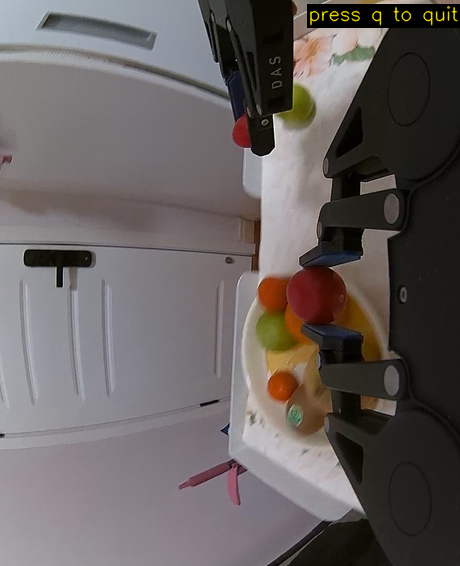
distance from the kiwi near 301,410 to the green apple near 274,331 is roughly 8.9cm
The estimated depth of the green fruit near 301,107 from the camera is 29.7cm.
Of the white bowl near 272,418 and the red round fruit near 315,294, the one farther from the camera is the white bowl.
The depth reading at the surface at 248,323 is 35.9cm.
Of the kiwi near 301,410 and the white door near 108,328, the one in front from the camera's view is the kiwi.
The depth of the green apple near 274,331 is 30.3cm.
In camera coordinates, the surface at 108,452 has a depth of 95.8cm.
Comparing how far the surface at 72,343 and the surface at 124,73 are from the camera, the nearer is the surface at 124,73.
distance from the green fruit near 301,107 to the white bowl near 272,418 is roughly 38.0cm
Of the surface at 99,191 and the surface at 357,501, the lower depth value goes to the surface at 357,501.
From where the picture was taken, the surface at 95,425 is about 104.8cm away.
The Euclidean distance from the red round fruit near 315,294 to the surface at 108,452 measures 119.4cm.
